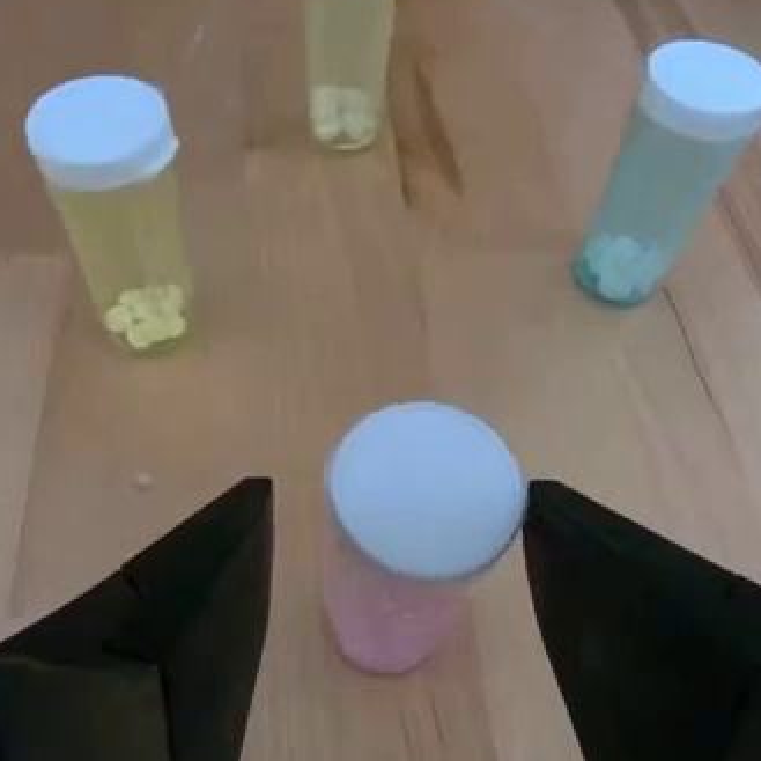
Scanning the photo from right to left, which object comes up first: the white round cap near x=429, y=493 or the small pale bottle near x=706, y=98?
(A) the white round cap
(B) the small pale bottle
B

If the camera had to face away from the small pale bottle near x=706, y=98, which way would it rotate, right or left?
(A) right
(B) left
B

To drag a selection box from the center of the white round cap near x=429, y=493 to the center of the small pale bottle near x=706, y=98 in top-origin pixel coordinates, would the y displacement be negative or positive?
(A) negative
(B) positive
A

